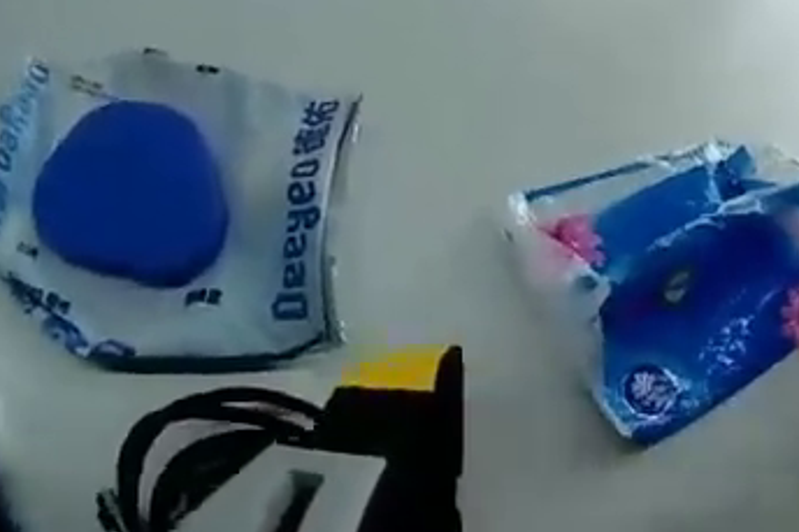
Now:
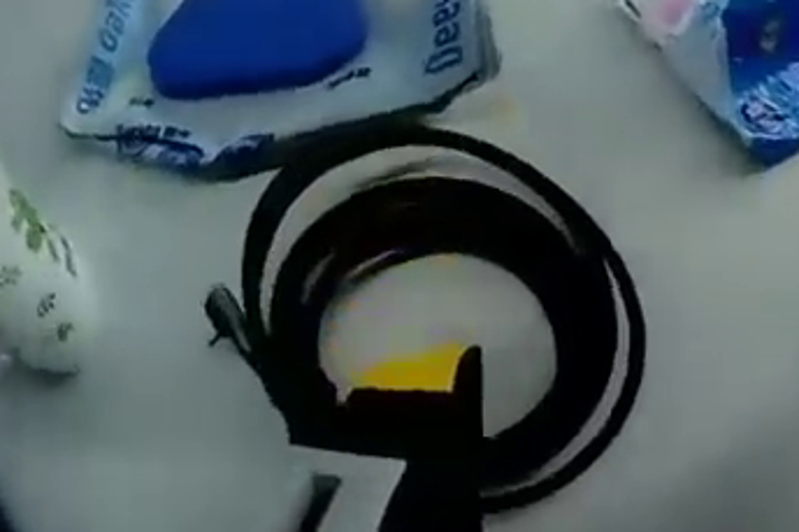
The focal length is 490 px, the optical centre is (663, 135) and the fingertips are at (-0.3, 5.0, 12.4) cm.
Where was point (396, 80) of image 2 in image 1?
[245, 316]
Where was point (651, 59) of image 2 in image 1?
[530, 309]
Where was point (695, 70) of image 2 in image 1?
[574, 338]
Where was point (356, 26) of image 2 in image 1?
[214, 225]
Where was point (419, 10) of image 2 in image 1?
[274, 225]
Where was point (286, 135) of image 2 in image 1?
[146, 353]
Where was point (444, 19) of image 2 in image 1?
[293, 253]
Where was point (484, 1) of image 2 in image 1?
[334, 235]
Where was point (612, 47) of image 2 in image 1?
[487, 286]
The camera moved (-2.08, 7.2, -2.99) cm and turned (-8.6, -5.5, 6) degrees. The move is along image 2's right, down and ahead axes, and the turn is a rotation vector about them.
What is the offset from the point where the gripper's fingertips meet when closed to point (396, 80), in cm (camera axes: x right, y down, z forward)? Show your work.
Match in image 1: (245, 316)
Lens distortion: too large to triangulate
Estimated depth ≈ 15.3 cm
Right of the camera ≈ -9.4 cm
Down from the camera ≈ -1.9 cm
Offset = (right, down, depth) - fingertips = (-9.4, -1.9, 15.3) - (-0.3, 5.0, 12.4) = (-9.1, -6.9, 2.9) cm
Is that point where the fingertips would close? no
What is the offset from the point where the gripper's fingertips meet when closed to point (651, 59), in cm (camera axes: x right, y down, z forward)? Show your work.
Match in image 1: (530, 309)
Lens distortion: small
With the camera's turn undone = (530, 309) rotated by (8.6, 5.5, -6) degrees = (598, 237)
Disparity in y = 237 - 59 = 178 px
Pixels from centre = 237 - 135 = 102 px
Depth = (focal length * move down - pixels from centre * move ahead) / disparity = (490 * 7.2 - 102 * (-2.99)) / 178 = (3528 - (-304.98)) / 178 = 3832.98 / 178 = 21.5 cm
Right of the camera = (x - centre x) * depth / focal length = (651 - 663) * 21.5 / 490 = -0.5 cm
Down from the camera = (y - centre y) * depth / focal length = (59 - 135) * 21.5 / 490 = -3.3 cm
Offset = (right, down, depth) - fingertips = (-0.5, -3.3, 21.5) - (-0.3, 5.0, 12.4) = (-0.2, -8.3, 9.1) cm
Is that point where the fingertips would close? no
